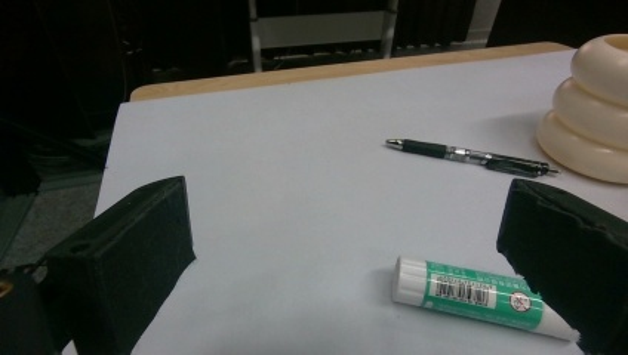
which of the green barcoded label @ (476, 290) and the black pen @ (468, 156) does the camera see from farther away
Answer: the black pen
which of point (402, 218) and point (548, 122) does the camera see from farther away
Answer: point (548, 122)
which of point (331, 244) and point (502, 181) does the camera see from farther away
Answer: point (502, 181)
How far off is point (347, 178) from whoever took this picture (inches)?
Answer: about 10.6 inches
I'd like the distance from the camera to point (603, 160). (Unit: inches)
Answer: about 10.2 inches
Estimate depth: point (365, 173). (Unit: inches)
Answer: about 10.8 inches
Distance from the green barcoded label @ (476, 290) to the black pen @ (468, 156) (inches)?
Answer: about 6.1 inches
